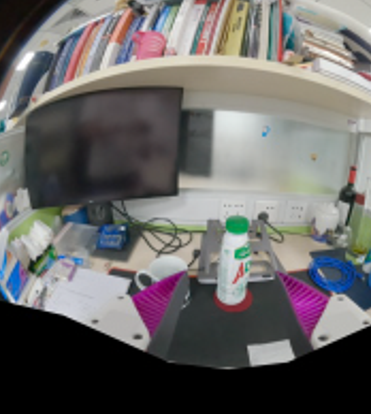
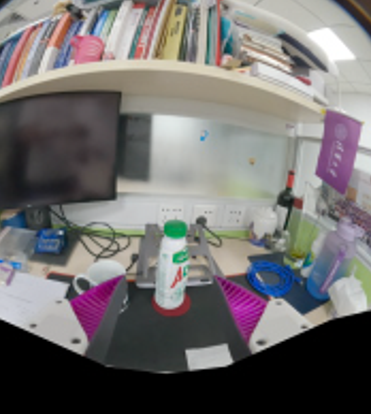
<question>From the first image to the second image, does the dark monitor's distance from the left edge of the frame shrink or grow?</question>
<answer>Shrink</answer>
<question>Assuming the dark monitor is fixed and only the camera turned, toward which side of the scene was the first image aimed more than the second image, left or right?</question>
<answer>Left</answer>
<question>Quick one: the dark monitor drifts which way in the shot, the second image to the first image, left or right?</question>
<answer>Right</answer>
